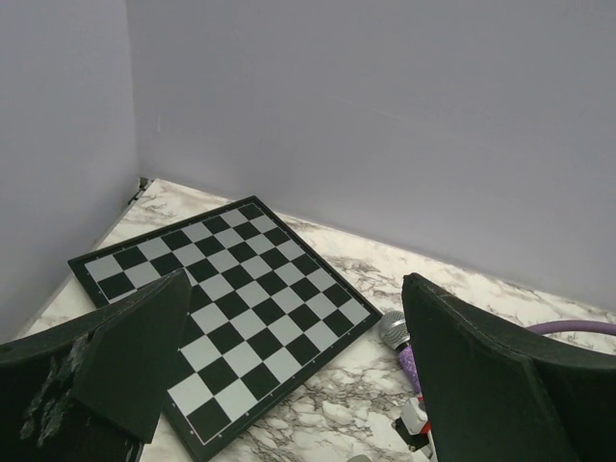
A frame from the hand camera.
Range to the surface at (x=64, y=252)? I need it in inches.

That's 20.9in.

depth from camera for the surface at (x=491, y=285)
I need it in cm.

Somewhere near 71.5cm.

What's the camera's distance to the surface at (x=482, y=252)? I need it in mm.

Somewhere near 710mm.

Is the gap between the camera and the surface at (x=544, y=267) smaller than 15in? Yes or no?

No

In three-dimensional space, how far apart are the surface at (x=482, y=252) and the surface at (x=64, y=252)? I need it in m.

Just about 0.698m.

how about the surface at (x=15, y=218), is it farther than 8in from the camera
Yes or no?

Yes

